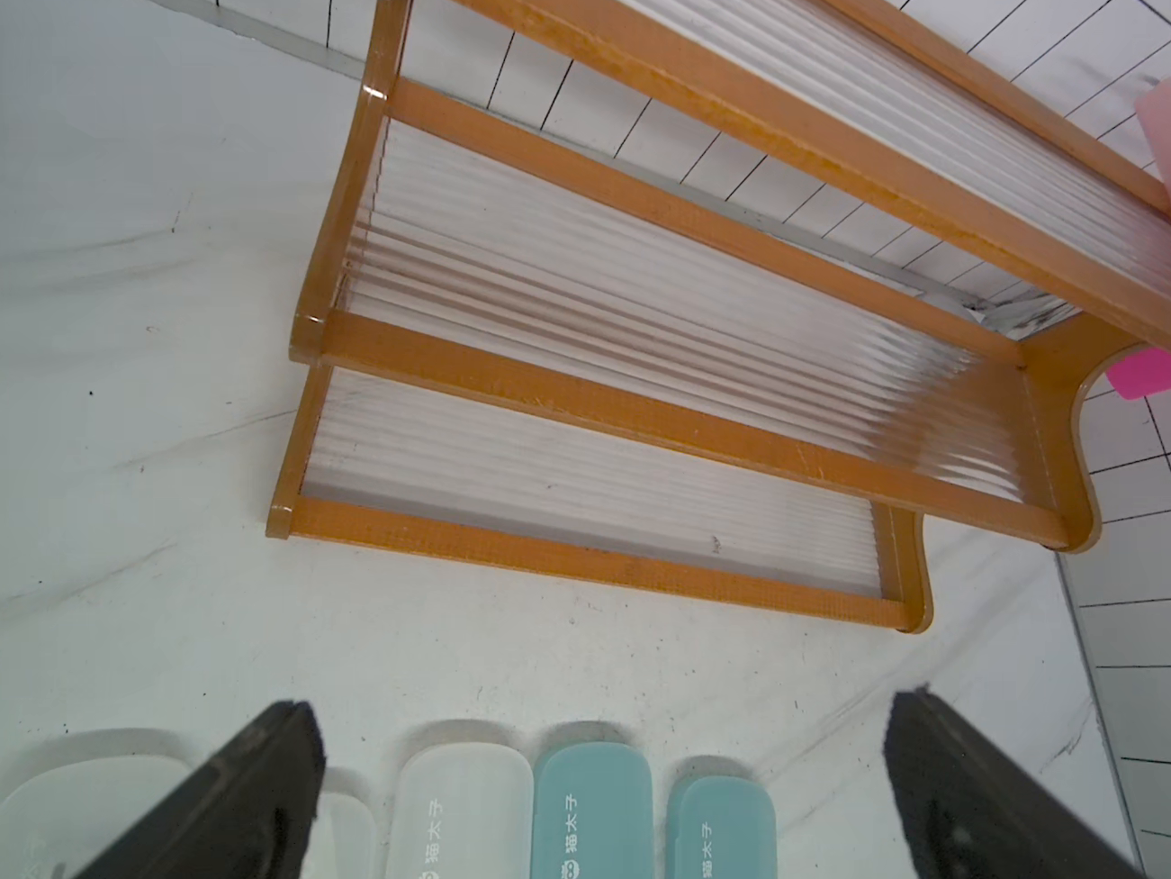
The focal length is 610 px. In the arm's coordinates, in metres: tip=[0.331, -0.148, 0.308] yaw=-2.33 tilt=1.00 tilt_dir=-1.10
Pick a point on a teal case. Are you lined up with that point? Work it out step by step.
Teal case: at (595, 778)
Spot straight below the gripper: (339, 696)
Gap right in the picture: about 0.150 m
Gap up in the picture: about -0.041 m
Picture right, in the arm's axes = (cos(yaw), sin(yaw)) = (cos(-2.33), sin(-2.33)) = (-0.688, -0.725)
Picture up, in the arm's axes = (-sin(yaw), cos(yaw)) = (0.725, -0.688)
Move = gap right * picture right + gap up * picture up = 0.150 * (-0.688, -0.725) + (-0.041) * (0.725, -0.688) = (-0.133, -0.081) m
Target = tip + move = (0.331, -0.148) + (-0.133, -0.081) = (0.198, -0.229) m
Length of the move = sqrt((-0.133)^2 + (-0.081)^2) = 0.156 m
Lined up (within 0.02 m)? 0.156 >= 0.02, so no
